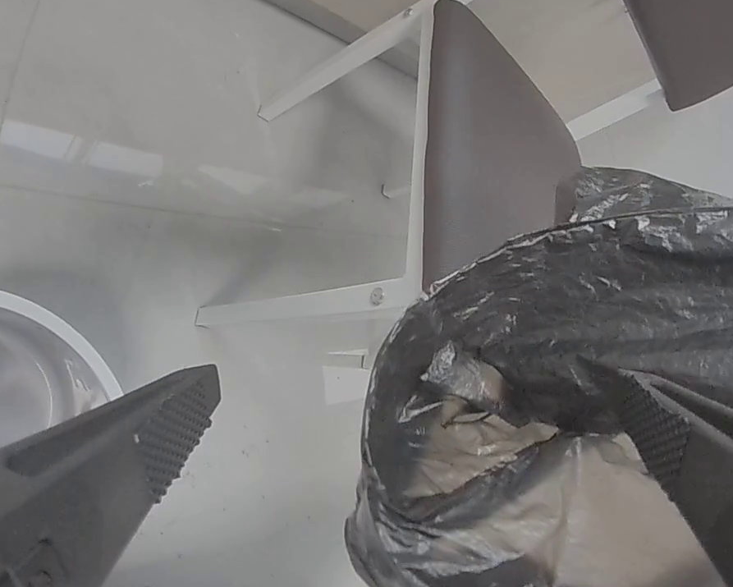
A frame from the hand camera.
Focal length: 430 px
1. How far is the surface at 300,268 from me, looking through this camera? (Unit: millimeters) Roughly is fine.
I'd estimate 754 millimeters.
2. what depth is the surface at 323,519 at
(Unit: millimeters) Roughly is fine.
Depth: 744 millimeters.
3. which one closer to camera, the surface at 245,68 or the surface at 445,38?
The surface at 445,38, I think.
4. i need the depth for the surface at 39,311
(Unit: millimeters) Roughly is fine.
Its depth is about 271 millimeters.
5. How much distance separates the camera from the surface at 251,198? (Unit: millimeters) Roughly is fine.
Close to 690 millimeters.
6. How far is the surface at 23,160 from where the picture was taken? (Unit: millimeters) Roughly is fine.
The depth is 439 millimeters.
